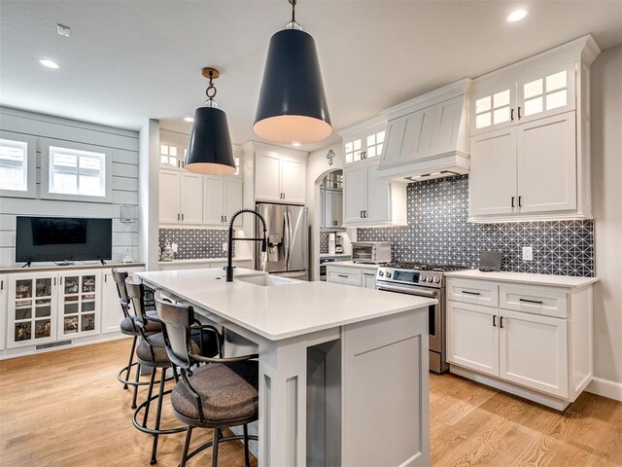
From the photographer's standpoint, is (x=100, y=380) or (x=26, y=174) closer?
(x=100, y=380)

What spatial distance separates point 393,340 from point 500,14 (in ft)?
7.44

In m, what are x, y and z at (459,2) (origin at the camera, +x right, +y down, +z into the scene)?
(0.95, -1.49, 2.13)

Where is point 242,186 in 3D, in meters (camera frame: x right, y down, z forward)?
(-1.12, -0.77, 5.39)

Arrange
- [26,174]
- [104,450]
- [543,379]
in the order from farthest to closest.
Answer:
[26,174] → [543,379] → [104,450]

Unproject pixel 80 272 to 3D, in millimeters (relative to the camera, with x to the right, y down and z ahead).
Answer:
(-2767, 472, 3961)

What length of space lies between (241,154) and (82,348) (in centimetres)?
342

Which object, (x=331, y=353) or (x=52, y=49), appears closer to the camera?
(x=331, y=353)

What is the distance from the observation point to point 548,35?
96.7 inches

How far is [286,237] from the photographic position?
5.21m

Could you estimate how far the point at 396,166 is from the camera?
368 cm

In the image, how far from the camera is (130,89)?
11.1 ft

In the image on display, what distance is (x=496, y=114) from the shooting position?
303cm

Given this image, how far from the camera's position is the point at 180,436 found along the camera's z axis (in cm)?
218

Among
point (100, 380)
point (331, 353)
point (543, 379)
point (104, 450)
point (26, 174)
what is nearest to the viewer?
point (331, 353)

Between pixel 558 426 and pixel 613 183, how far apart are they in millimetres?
1887

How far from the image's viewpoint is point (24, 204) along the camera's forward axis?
394 centimetres

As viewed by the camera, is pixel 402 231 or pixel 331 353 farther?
pixel 402 231

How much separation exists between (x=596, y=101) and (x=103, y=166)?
18.0ft

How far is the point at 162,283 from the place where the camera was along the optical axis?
2.42 meters

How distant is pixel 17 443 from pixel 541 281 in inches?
148

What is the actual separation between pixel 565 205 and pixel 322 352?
232cm

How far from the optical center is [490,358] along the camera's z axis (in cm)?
277
